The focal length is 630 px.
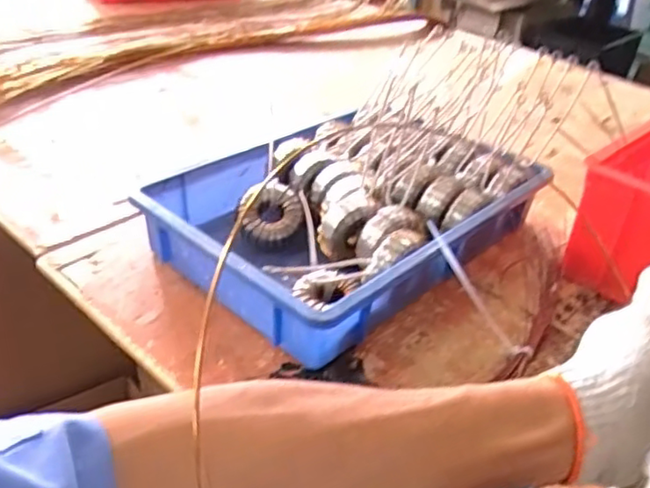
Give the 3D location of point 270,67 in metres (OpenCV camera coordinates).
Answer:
(-0.112, -0.366, 1.310)

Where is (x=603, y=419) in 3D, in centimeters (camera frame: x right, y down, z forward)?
(14.9, 9.4, 33.8)

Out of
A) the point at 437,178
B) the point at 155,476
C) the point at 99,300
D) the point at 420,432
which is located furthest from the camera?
the point at 437,178

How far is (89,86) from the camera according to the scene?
1.089 metres

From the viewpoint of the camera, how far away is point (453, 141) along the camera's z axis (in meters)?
0.798

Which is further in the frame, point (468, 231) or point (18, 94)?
point (18, 94)

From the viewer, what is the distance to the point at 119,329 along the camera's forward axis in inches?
24.31

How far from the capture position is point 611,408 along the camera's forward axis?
33.9cm

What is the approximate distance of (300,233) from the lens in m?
0.717

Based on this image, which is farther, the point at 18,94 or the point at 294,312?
the point at 18,94

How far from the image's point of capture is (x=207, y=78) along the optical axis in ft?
3.929

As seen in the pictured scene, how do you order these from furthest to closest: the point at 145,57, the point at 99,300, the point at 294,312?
the point at 145,57 → the point at 99,300 → the point at 294,312

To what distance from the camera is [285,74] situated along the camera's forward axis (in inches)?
51.51

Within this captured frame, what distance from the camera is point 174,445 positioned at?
0.935 feet

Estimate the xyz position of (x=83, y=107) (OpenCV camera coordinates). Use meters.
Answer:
(-0.393, -0.222, 1.027)

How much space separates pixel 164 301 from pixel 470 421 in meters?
0.400

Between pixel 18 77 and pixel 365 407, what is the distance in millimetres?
975

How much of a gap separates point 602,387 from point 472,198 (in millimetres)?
382

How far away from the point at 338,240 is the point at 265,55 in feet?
2.486

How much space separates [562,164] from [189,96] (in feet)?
2.120

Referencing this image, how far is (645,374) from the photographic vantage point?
341mm

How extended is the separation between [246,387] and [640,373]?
0.211 metres

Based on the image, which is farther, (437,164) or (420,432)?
(437,164)
